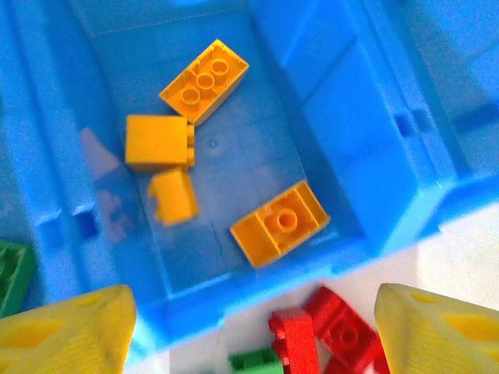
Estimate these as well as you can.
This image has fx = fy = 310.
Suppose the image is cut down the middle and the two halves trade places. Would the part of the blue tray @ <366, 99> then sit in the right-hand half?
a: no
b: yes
a
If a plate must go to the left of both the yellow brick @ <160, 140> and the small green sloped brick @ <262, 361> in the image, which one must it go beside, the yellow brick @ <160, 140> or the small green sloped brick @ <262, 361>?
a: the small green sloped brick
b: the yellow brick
b
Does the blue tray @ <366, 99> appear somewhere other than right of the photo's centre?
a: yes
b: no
b
